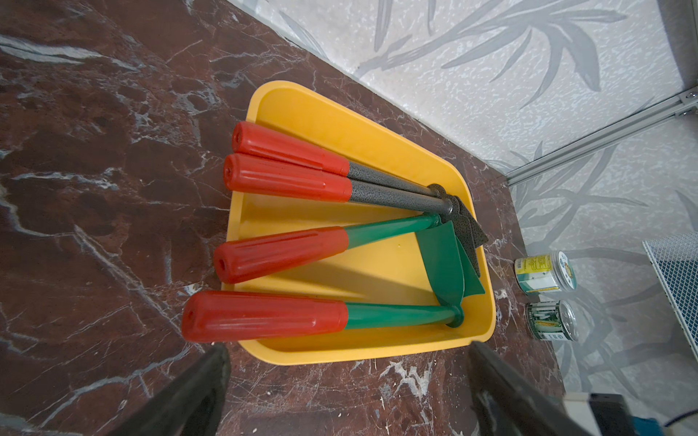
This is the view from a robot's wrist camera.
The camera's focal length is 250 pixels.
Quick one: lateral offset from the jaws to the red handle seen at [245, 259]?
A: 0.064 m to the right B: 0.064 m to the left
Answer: B
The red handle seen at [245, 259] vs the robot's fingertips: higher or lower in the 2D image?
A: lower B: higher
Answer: B
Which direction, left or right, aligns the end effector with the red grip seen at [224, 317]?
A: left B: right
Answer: A
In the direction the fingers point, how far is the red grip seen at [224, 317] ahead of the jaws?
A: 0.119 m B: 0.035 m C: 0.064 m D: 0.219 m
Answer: B
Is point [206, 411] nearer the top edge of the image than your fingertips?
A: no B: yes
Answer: A
